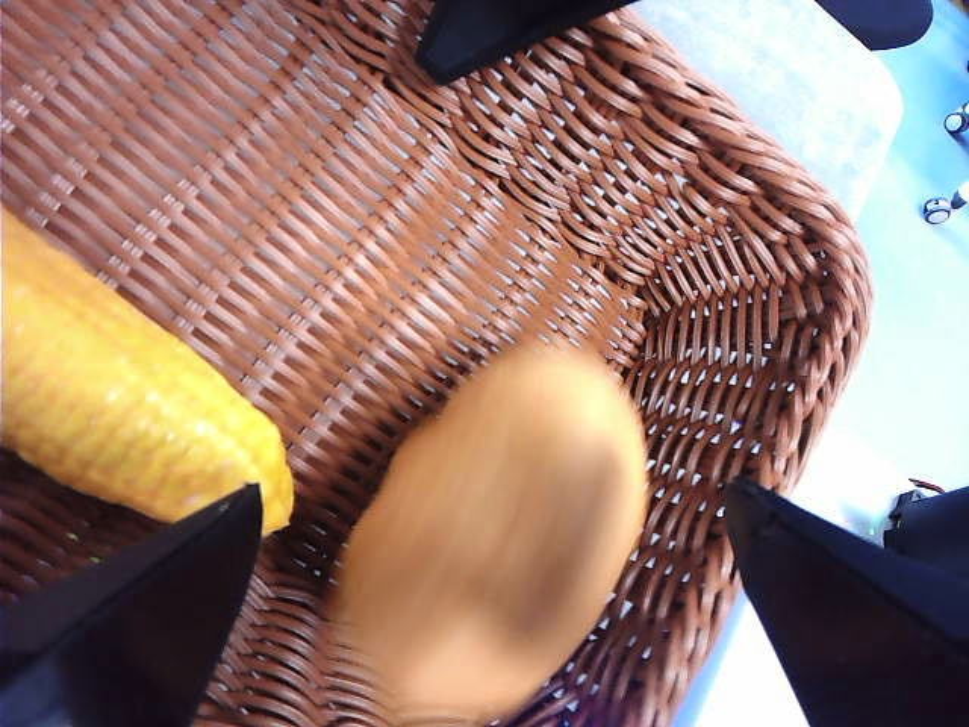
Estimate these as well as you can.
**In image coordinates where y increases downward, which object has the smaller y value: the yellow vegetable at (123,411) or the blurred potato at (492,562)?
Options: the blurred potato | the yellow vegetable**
the yellow vegetable

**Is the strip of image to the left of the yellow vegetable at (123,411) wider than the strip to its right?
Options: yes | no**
no

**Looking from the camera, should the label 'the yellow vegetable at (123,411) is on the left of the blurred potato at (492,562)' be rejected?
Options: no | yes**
no

